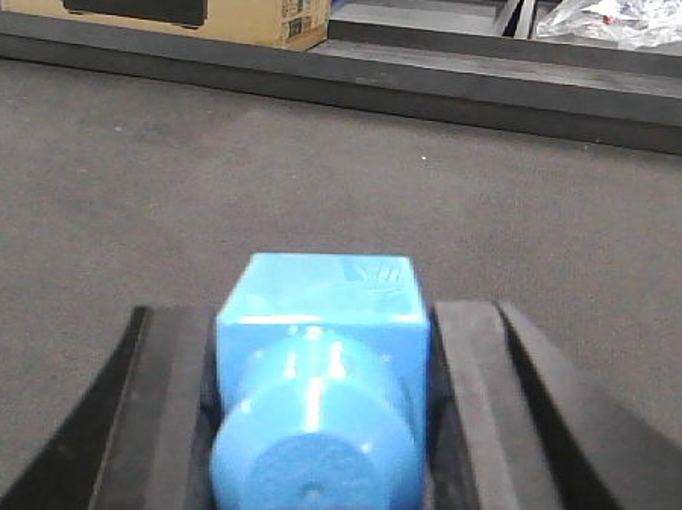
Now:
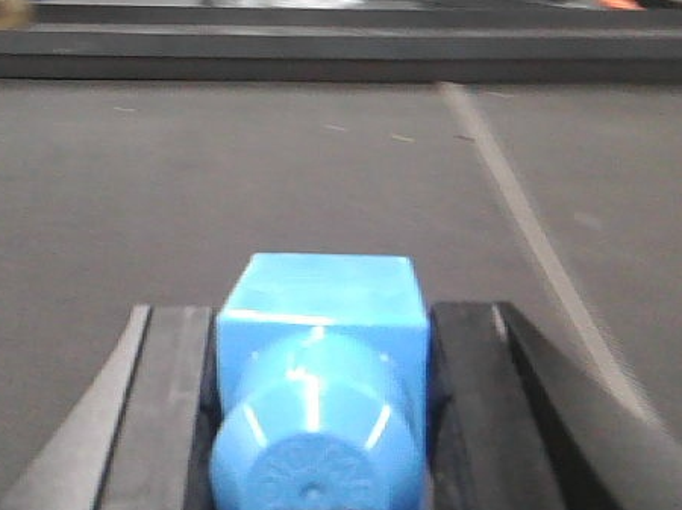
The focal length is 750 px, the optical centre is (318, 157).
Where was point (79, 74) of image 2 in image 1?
[373, 105]
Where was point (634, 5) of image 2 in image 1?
out of view
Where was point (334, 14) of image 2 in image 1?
[670, 62]
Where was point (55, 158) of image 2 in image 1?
[346, 204]
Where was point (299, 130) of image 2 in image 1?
[631, 214]
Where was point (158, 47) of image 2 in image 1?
[465, 87]
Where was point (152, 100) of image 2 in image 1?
[450, 147]
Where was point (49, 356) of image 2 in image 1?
hidden
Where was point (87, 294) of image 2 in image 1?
hidden
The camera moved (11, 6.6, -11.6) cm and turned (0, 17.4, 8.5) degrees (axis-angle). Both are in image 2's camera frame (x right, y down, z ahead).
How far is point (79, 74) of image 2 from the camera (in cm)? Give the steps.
In image 1: (373, 105)
Lens distortion: small
Without the rotation = (373, 105) rotated by (0, -17.4, -8.5) degrees = (134, 113)
Disparity in x = 134 - 79 = 55 px
Pixels from centre = 134 - 318 = -184 px
Depth = (focal length * move right - pixels from centre * move ahead) / disparity = (750 * 11 - (-184) * (-11.6)) / 55 = (8250 - 2134.4) / 55 = 6115.6 / 55 = 111.2 cm
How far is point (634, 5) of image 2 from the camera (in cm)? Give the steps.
In image 1: out of view, so can't triangulate
Depth by eye ~ 184.4 cm
